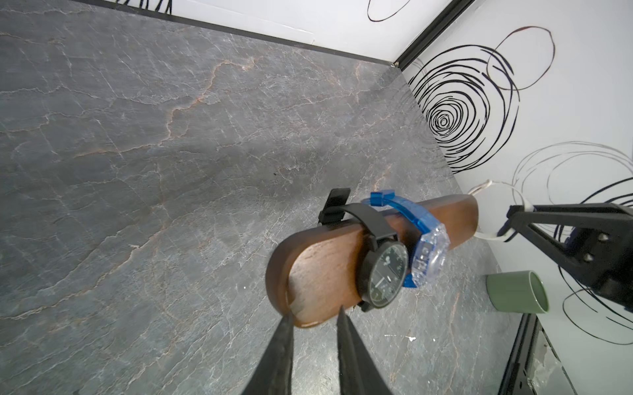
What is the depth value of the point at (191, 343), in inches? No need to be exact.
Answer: 8 in
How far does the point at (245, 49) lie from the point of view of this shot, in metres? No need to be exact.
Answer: 0.35 m
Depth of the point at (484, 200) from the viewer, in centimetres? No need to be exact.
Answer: 62 cm
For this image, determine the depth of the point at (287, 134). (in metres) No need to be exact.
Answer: 0.34 m
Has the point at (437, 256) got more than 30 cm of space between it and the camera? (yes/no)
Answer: No
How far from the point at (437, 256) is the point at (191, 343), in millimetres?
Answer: 217 mm
